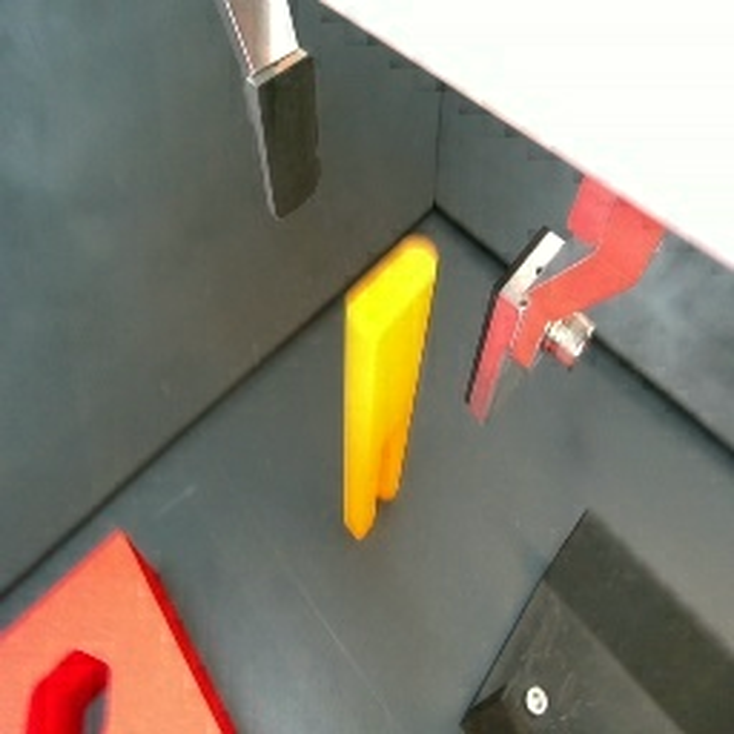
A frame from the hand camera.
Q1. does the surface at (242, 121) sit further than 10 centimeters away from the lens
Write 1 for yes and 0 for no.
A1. 1

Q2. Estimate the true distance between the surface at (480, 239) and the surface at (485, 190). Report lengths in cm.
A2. 3.1 centimeters

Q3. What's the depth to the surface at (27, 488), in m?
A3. 0.250 meters

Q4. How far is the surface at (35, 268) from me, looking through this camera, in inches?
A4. 9.7 inches

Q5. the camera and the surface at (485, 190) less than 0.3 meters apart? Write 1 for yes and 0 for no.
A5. 0

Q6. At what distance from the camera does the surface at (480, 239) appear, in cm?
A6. 38.3 centimeters

